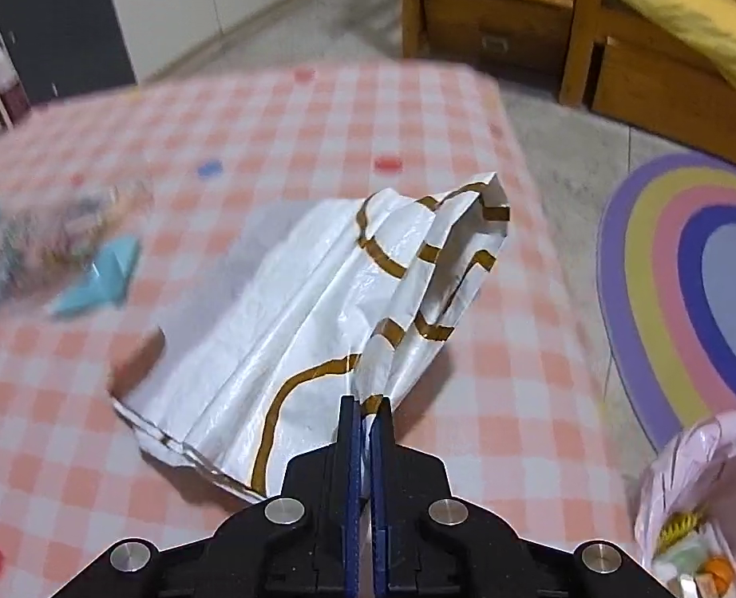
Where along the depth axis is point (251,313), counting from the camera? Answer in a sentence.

I'd estimate 17.5 centimeters.

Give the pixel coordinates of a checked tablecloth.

(55,438)

